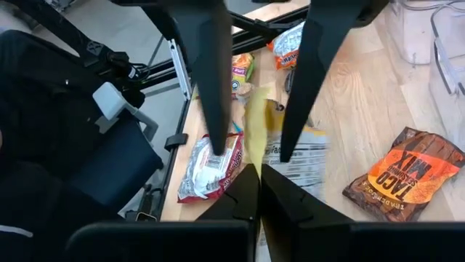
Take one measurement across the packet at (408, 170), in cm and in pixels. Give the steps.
Physical span ≈ 12.1 cm
Opposite edges: (372, 214), (439, 135)
Span in pixels = √((439 - 372)² + (214 - 135)²) = 104 px
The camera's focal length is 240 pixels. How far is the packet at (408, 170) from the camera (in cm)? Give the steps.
Depth = focal length × physical span / span in pixels = 240 × 12.1 / 104 = 27.9 cm
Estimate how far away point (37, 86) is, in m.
0.96
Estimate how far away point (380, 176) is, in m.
0.29
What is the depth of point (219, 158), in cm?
38.3
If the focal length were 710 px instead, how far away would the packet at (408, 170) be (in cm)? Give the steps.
Depth = focal length × physical span / span in pixels = 710 × 12.1 / 104 = 82.6 cm
